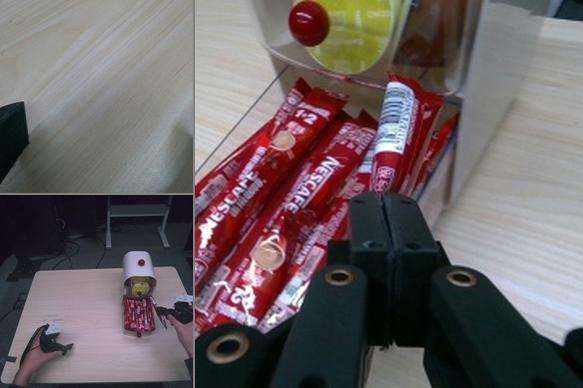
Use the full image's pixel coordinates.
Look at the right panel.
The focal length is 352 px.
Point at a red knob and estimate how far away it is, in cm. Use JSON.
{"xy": [310, 21], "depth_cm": 14.1}
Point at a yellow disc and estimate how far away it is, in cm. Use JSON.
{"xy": [358, 31], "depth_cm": 15.9}
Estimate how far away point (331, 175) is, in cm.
18.9
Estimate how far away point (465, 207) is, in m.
0.241
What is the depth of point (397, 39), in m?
0.144
